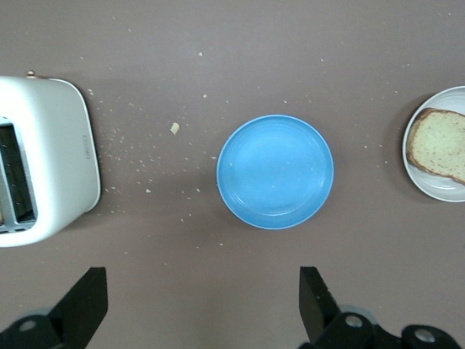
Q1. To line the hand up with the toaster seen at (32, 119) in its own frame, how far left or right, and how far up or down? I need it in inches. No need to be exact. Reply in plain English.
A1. To line the gripper up with the toaster seen at (32, 119) in its own frame, it should move 9 inches left and 3 inches up.

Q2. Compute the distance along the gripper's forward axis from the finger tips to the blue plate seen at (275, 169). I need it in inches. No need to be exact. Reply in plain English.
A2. The remaining forward travel before the fingers are even with the blue plate seen at (275, 169) is 16 inches.

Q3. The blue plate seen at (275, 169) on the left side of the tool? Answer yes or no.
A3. No.

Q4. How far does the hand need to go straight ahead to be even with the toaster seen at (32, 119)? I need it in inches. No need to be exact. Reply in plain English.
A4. Along the gripper's pointing direction, the toaster seen at (32, 119) lies ahead of the fingertips by 10 inches.

